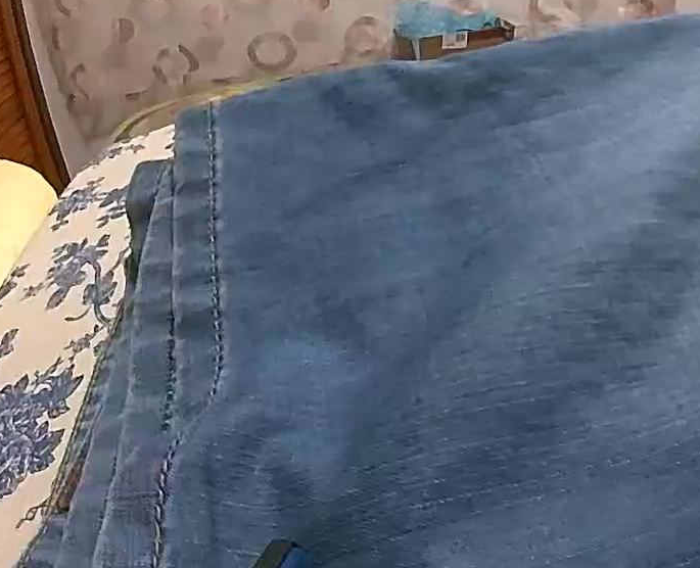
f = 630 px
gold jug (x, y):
not in view
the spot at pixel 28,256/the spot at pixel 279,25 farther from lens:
the spot at pixel 279,25
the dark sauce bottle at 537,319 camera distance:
not found
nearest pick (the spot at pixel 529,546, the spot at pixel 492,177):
the spot at pixel 529,546
